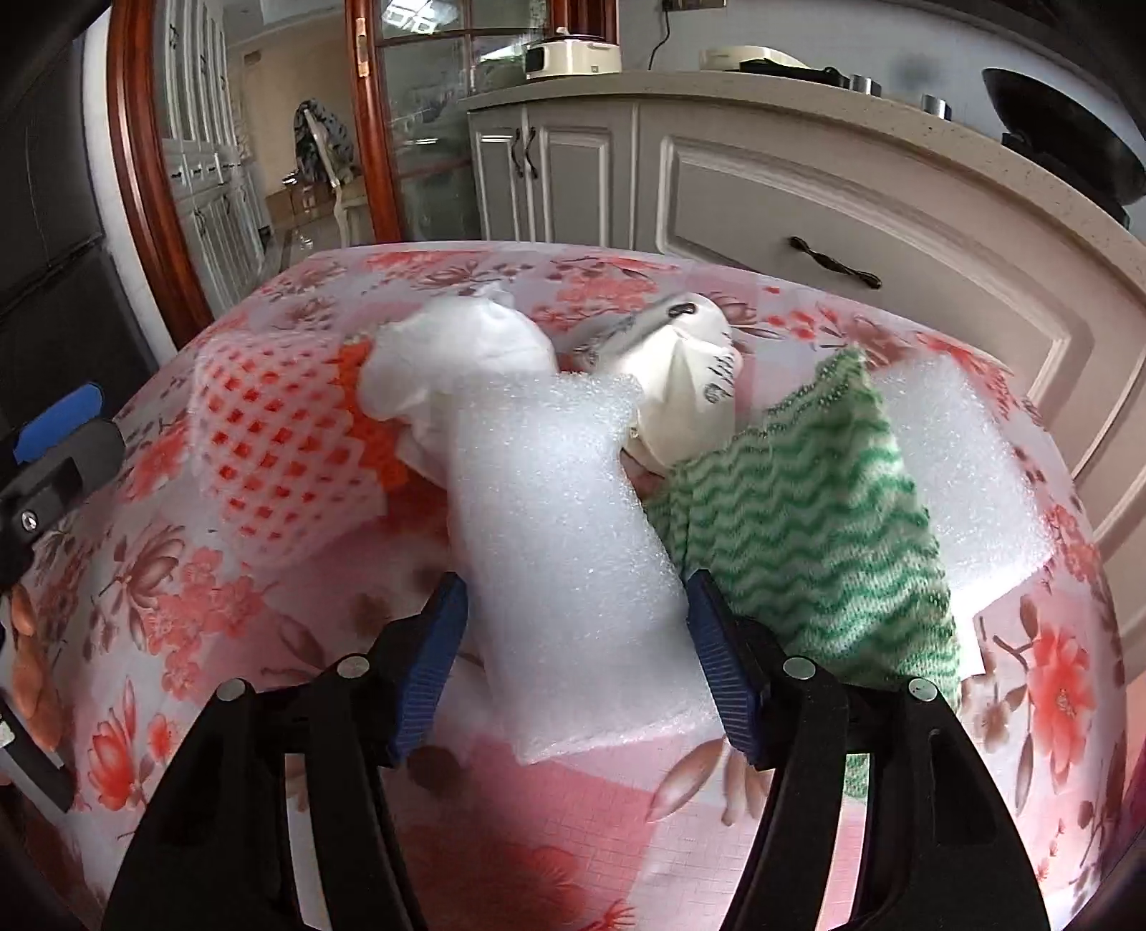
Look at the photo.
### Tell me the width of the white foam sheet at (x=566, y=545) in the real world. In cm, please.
My estimate is 5.3 cm.

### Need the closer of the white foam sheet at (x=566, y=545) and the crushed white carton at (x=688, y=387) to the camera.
The white foam sheet sits closer.

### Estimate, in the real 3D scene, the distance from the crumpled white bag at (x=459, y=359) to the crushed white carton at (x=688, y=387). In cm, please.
Around 8.2 cm.

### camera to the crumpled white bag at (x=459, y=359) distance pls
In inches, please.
I'd estimate 5.0 in.

